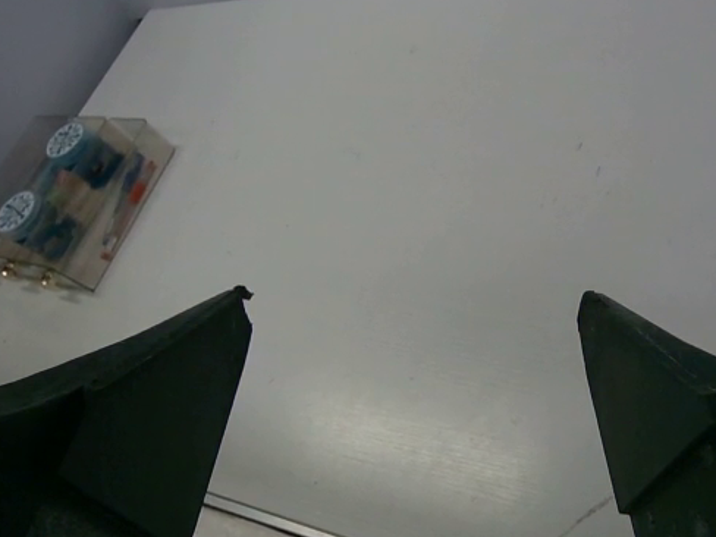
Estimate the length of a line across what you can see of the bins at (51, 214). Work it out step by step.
Actual size ≈ 23.2 cm
Opposite edges: (16, 276), (106, 119)
Size in pixels = √((106 − 16)² + (276 − 119)²) = 181 px
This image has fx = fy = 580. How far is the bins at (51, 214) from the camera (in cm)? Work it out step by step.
Depth = focal length × actual size / size in pixels = 580 × 23.2 / 181 = 74.3 cm
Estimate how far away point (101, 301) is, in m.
0.690
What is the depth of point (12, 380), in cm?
67.1
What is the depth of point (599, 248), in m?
0.522
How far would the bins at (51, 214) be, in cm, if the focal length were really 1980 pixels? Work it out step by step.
Depth = focal length × actual size / size in pixels = 1980 × 23.2 / 181 = 253.8 cm
